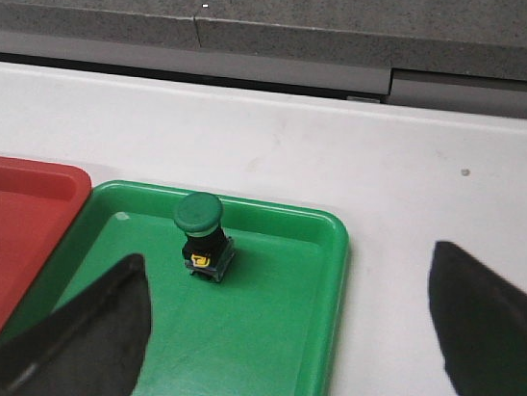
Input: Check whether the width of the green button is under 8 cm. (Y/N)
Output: Y
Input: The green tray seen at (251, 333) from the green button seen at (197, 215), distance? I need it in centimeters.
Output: About 10 cm
